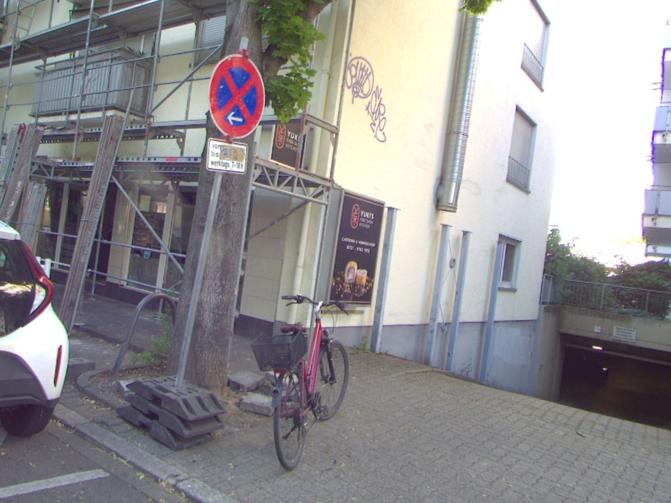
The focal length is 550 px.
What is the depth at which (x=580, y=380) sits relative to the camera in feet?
99.3

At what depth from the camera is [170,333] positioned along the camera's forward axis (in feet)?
26.0

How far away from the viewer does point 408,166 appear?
9.79 meters

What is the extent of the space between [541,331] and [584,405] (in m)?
7.98

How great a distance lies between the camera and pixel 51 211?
41.9 ft

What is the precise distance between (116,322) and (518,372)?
12.3 meters

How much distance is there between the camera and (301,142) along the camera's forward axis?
7.77 m

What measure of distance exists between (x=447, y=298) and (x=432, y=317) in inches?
43.3

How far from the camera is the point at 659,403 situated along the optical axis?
2689 cm

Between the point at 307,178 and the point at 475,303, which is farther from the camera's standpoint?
the point at 475,303

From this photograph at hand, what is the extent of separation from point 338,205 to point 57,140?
22.4 feet

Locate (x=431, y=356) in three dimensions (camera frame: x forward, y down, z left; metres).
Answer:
(10.82, 1.94, -1.81)

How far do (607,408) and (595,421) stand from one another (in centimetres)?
379

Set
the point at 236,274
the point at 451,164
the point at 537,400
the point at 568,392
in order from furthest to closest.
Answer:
the point at 568,392 → the point at 537,400 → the point at 451,164 → the point at 236,274

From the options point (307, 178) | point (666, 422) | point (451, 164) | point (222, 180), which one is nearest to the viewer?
point (222, 180)

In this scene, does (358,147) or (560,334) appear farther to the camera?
(560,334)

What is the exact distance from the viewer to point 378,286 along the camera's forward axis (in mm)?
9363

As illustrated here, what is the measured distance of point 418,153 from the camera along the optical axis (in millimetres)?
10010

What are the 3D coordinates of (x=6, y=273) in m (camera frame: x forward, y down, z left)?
(3.38, 0.14, 2.13)

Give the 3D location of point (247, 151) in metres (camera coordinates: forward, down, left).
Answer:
(4.28, -0.76, 0.69)

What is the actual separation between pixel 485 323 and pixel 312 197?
848cm

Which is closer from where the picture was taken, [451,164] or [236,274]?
[236,274]

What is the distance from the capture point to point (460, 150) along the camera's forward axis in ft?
35.1
